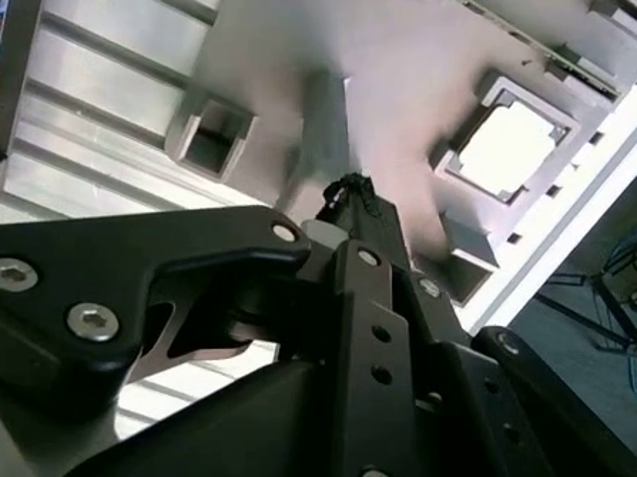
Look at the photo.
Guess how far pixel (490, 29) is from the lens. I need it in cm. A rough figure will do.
It's 30 cm away.

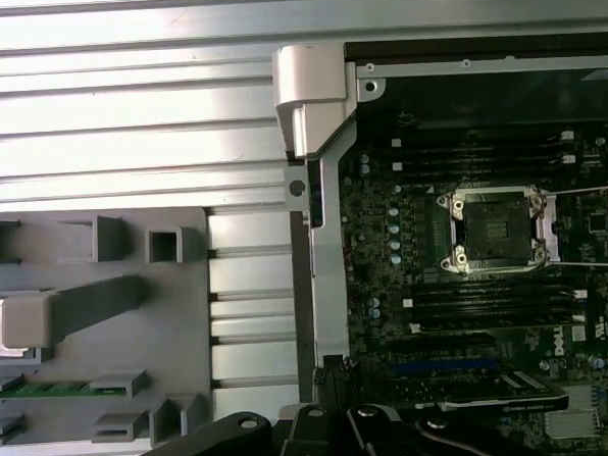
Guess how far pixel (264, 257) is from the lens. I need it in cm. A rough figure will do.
It's 37 cm away.

